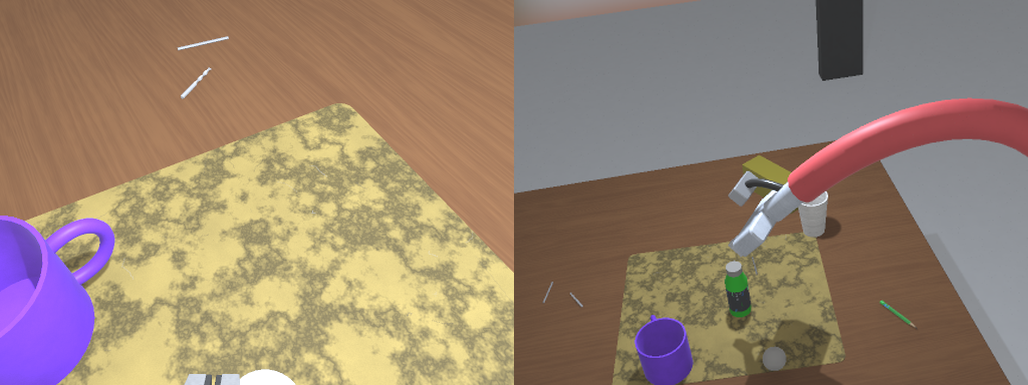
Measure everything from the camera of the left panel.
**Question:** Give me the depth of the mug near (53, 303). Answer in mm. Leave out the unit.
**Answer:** 246

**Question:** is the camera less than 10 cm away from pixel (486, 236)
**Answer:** nope

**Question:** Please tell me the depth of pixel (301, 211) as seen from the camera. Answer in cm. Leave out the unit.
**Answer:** 35.3

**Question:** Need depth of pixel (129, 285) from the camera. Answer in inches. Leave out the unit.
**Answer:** 12.5

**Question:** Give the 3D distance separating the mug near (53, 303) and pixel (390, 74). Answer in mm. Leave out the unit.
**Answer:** 383

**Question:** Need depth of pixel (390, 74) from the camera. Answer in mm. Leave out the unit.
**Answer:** 458

